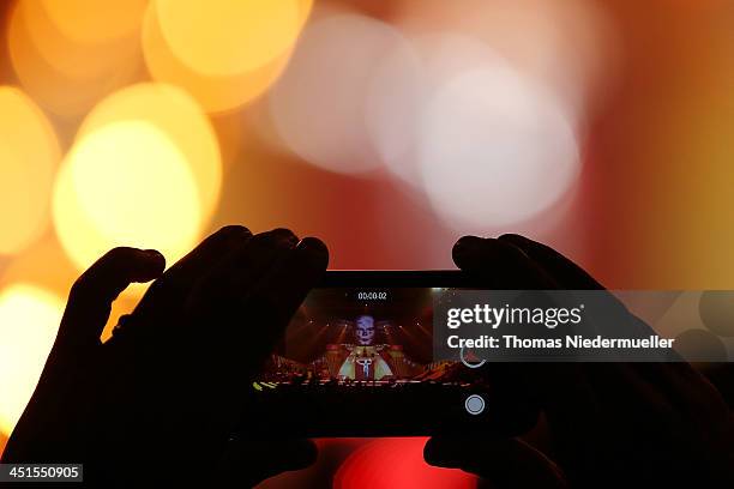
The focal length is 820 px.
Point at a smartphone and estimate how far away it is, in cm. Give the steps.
Location: (367, 362)
Endpoints: (247, 388), (470, 360)
Size in pixels = sqrt((470 - 247)**2 + (388 - 360)**2) = 225 px
Actual size ~ 8.0 cm
Distance = focal length * actual size / size in pixels = 820 * 8.0 / 225 = 29.2 cm
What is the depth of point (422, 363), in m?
0.29
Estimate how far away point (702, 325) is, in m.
0.38
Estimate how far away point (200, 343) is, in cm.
23.0
